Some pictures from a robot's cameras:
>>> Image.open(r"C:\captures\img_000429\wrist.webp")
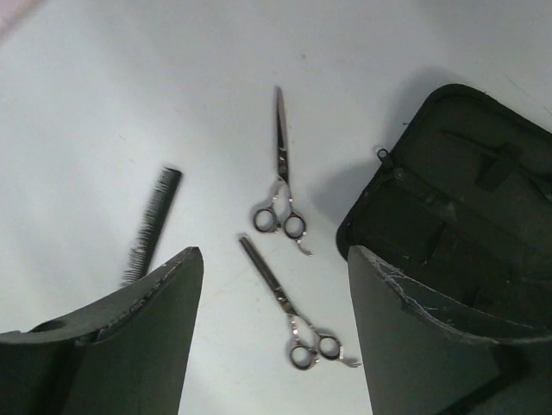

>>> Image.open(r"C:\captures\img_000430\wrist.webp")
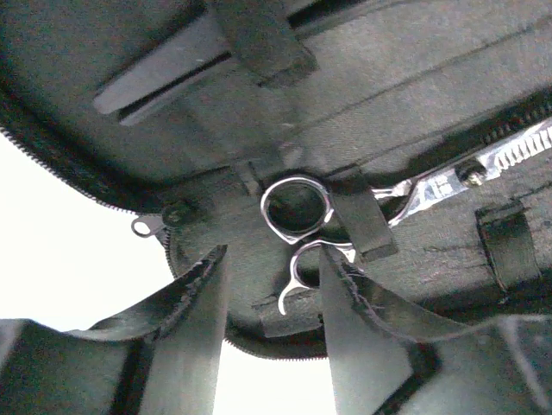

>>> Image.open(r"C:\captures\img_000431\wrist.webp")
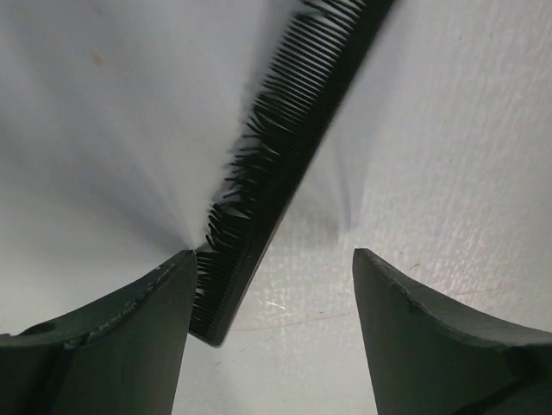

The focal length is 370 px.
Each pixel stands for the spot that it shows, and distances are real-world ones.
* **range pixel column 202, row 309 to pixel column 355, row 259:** 77mm
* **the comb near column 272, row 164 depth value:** 129mm
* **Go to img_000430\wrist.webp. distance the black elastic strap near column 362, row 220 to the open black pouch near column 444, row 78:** 56mm
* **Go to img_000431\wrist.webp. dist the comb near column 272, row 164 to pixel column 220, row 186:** 20mm
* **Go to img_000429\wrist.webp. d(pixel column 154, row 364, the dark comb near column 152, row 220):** 324mm
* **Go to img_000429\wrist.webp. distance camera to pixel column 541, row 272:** 317mm
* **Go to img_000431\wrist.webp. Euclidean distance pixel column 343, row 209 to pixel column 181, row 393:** 161mm
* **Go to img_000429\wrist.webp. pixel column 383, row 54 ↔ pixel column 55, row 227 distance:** 405mm
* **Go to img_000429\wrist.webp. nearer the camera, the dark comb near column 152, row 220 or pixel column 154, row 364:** pixel column 154, row 364
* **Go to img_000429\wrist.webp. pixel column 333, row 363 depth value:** 361mm
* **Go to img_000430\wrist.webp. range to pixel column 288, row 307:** 176mm
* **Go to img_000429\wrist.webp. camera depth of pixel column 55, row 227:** 431mm
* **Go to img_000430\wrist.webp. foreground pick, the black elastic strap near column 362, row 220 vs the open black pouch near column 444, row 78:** the open black pouch
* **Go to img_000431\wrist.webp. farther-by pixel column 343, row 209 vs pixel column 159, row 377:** 46mm
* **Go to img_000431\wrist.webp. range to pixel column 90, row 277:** 154mm
